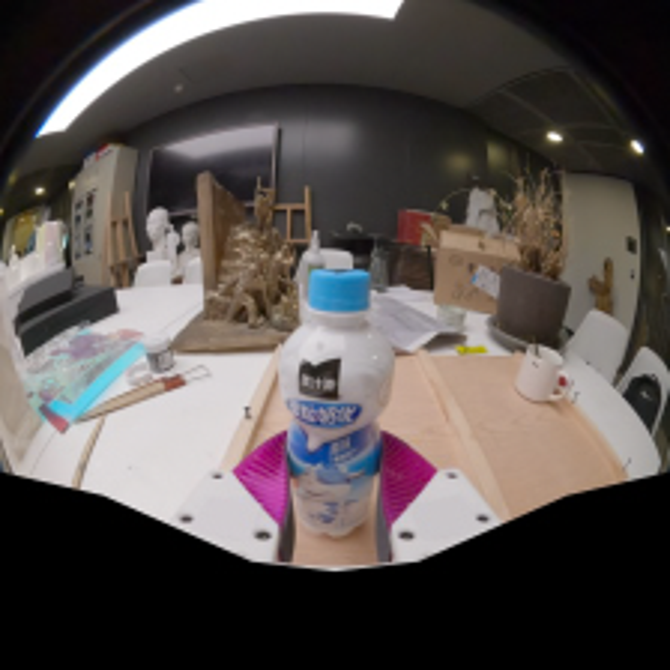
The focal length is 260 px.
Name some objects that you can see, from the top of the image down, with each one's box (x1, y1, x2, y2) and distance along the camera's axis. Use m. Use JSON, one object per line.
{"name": "cardboard box", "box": [398, 209, 452, 245], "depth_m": 1.956}
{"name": "white plaster bust", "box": [147, 209, 170, 260], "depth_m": 1.878}
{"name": "white plaster bust", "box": [179, 221, 200, 275], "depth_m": 2.055}
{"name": "cardboard box", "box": [434, 227, 520, 314], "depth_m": 0.805}
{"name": "white chair", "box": [320, 248, 353, 269], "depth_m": 1.833}
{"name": "white chair", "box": [182, 257, 203, 284], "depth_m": 1.410}
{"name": "white chair", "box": [135, 260, 170, 287], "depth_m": 1.509}
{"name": "dark plant pot", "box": [497, 266, 571, 347], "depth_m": 0.495}
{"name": "wooden board", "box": [173, 314, 290, 353], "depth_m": 0.500}
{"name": "small paint jar", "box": [144, 335, 173, 374], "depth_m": 0.401}
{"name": "white mug", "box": [514, 344, 571, 401], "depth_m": 0.337}
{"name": "wooden board", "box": [245, 353, 625, 565], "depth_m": 0.346}
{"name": "wooden sculpting tool", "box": [78, 365, 209, 422], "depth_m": 0.365}

